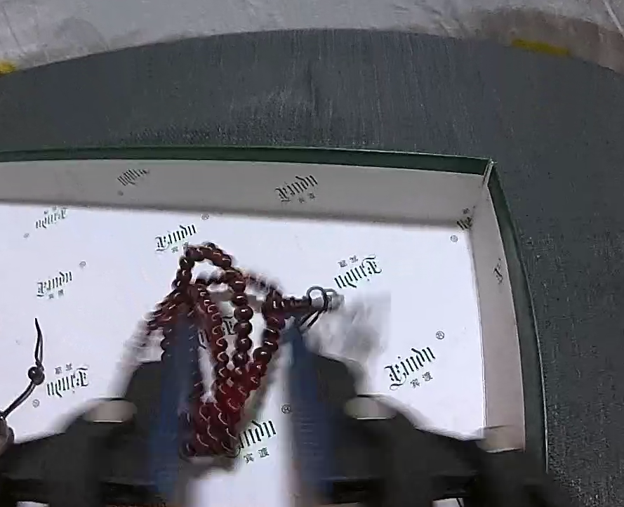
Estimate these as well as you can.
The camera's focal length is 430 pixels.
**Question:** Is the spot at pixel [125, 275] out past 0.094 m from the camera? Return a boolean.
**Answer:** true

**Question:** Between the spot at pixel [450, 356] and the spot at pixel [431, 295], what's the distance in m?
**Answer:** 0.025

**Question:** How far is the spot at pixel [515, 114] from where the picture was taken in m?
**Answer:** 0.245

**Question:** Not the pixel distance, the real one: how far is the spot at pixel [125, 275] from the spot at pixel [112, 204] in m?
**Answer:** 0.043

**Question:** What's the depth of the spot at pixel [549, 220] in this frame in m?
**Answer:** 0.181

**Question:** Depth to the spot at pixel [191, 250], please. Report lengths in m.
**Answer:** 0.169

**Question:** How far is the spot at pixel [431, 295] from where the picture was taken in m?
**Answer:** 0.158

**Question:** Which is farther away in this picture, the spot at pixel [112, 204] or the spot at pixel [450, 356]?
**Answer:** spot at pixel [112, 204]

